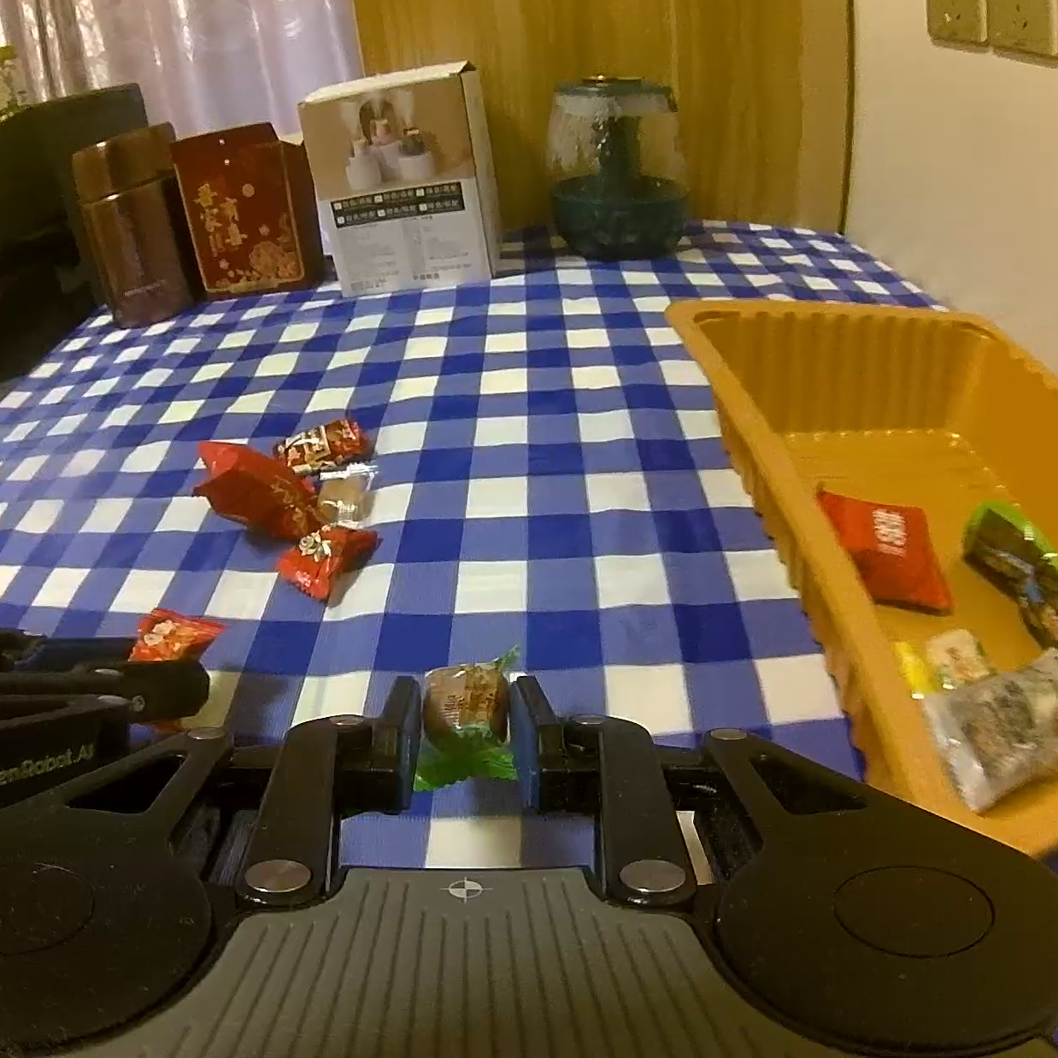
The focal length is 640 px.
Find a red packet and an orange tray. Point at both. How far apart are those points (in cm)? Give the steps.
Red packet: at (330, 550), depth ≈ 26.5 cm
Orange tray: at (885, 403), depth ≈ 28.9 cm
Difference across the image ≈ 29.8 cm
Depth difference = 28.9 - 26.5 = 2.4 cm
Straight-line distance = √(difference across the image² + depth difference²) = √(29.8² + 2.4²) = 29.9 cm
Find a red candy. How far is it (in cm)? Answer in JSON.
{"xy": [885, 538], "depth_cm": 20.4}
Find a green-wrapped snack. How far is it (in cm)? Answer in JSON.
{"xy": [1004, 546], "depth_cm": 18.9}
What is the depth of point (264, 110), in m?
1.186
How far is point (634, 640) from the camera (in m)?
0.223
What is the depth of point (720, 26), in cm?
43.8
